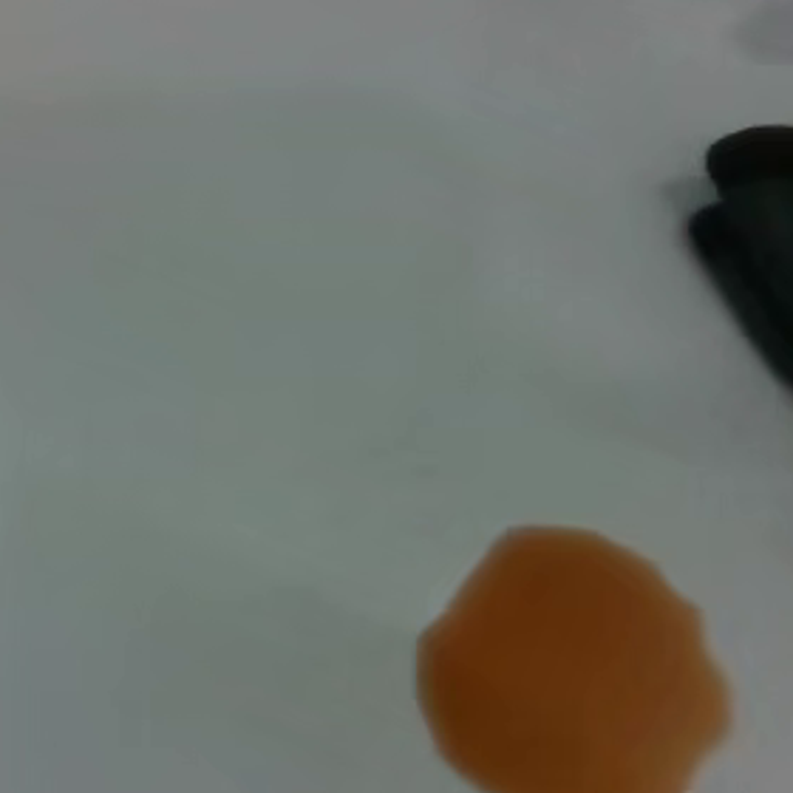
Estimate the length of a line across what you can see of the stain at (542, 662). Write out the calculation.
Real span: about 4.5 cm
Edge pixels: (450, 607), (703, 758)
Span in the image = sqrt((703 - 450)^2 + (758 - 607)^2) = 295 px
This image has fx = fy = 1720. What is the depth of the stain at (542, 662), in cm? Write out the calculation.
Depth = focal length * real span / span in the image = 1720 * 4.5 / 295 = 26.2 cm
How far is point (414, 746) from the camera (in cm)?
25.9
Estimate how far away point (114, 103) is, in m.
0.309
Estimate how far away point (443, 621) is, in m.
0.269
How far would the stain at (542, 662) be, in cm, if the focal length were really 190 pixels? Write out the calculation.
Depth = focal length * real span / span in the image = 190 * 4.5 / 295 = 2.9 cm
